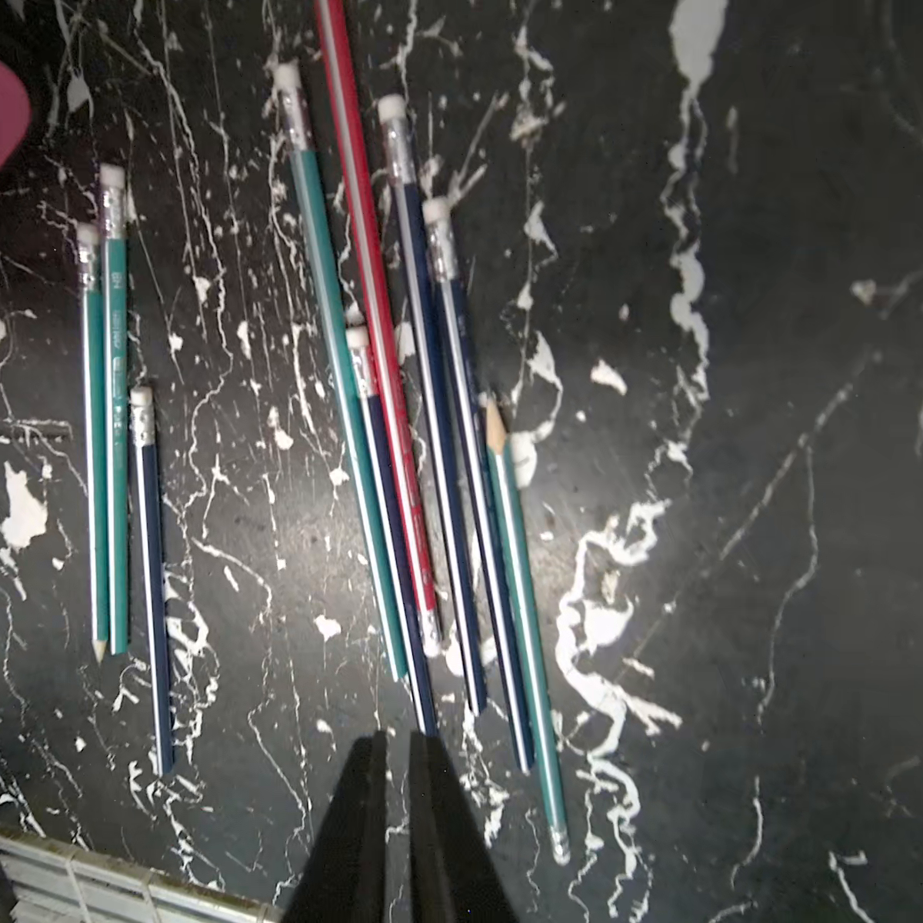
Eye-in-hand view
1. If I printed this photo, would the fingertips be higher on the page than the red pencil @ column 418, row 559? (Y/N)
N.
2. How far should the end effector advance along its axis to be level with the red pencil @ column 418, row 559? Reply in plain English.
The fingertips would draw level with the red pencil @ column 418, row 559 after a forward move of 83 mm.
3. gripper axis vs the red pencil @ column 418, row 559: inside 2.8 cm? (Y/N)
Y.
